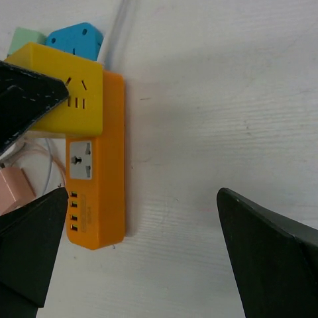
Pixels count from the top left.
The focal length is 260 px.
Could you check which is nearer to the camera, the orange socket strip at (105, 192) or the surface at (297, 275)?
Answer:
The surface at (297, 275)
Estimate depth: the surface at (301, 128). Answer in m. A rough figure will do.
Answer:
Approximately 0.20 meters
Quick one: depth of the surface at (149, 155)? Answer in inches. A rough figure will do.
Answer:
Approximately 10 inches
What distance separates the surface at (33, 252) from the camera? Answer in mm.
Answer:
Approximately 102 millimeters
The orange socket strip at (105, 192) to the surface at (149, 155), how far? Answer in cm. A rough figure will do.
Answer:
Approximately 6 centimeters
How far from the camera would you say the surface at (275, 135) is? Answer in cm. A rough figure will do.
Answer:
Approximately 21 centimeters
